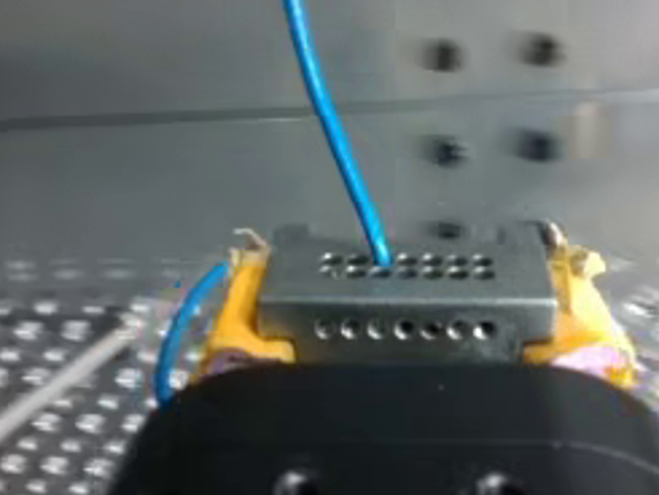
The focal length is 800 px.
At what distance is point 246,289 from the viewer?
12.9cm

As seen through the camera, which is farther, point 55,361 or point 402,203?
point 55,361

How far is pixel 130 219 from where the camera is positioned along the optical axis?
0.303 m

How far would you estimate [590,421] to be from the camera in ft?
0.258

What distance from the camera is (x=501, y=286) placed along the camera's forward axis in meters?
0.118

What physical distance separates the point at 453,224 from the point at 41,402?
0.143m

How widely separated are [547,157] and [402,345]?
153mm

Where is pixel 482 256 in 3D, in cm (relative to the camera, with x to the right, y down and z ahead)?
(2.4, 0.2, 12.6)

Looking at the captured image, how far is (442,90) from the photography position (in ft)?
0.842

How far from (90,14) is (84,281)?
99 millimetres

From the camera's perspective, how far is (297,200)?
0.928 ft

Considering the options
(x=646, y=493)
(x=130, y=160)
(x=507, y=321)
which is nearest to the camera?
(x=646, y=493)

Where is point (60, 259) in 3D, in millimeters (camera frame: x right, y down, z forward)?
(-101, 4, 316)

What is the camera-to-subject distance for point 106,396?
330 mm

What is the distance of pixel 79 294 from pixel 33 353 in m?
0.035

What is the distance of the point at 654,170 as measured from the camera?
0.246 m

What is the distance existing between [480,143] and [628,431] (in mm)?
189

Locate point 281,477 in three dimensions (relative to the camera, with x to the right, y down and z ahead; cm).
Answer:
(-0.4, 2.1, 7.4)

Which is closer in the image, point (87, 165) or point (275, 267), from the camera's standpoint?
point (275, 267)

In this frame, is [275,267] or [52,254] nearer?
[275,267]

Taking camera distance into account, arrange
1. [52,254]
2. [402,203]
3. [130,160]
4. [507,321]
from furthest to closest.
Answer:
[52,254] > [130,160] > [402,203] > [507,321]

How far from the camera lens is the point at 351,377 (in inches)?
3.38

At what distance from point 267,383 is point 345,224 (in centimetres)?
19.7
